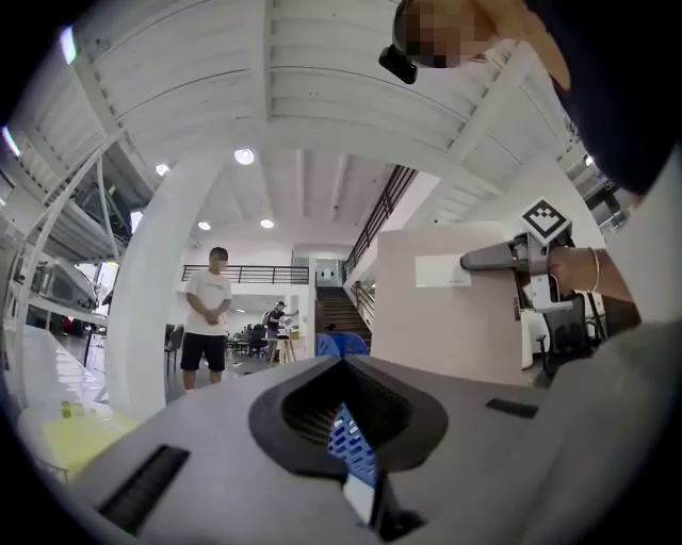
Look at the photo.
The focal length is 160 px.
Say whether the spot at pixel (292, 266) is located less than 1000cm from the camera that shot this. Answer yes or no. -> yes
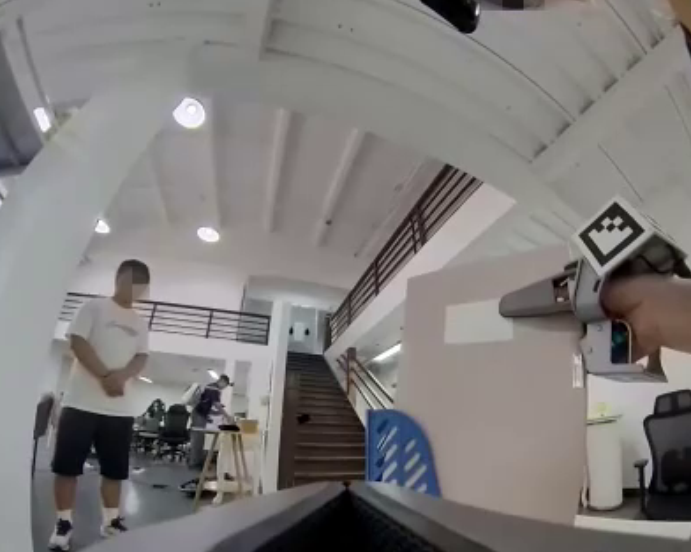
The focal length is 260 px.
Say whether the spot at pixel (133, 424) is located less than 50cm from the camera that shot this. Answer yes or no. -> no
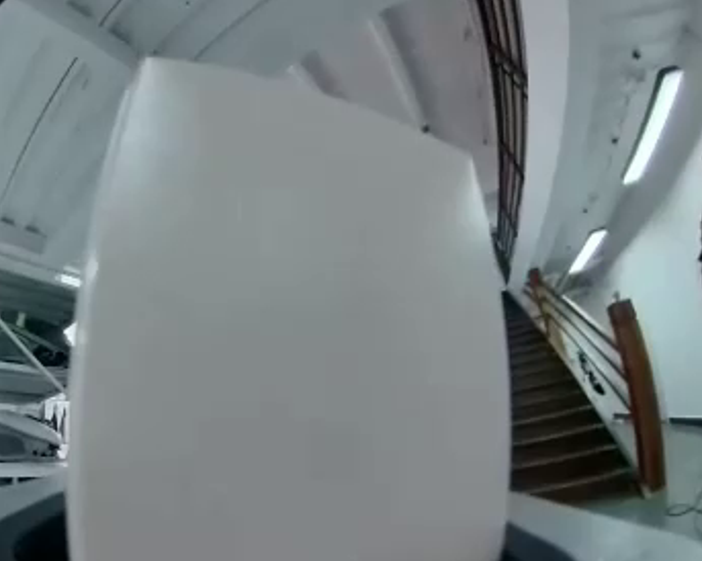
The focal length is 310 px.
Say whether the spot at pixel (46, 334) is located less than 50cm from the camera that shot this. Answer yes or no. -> no
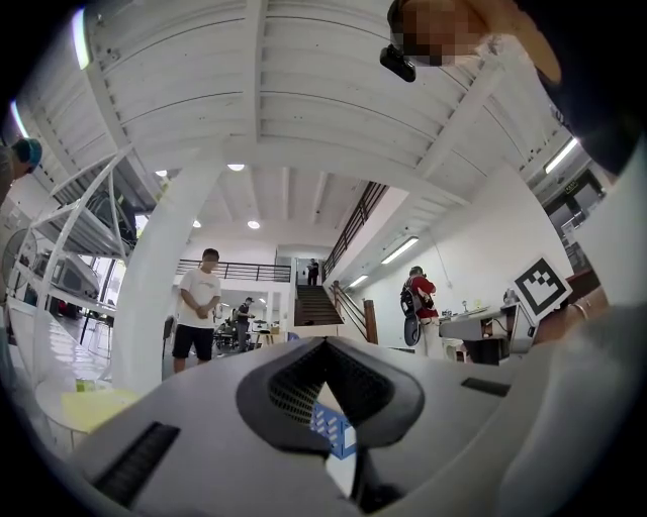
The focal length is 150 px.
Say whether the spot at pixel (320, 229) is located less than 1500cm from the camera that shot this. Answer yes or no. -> yes
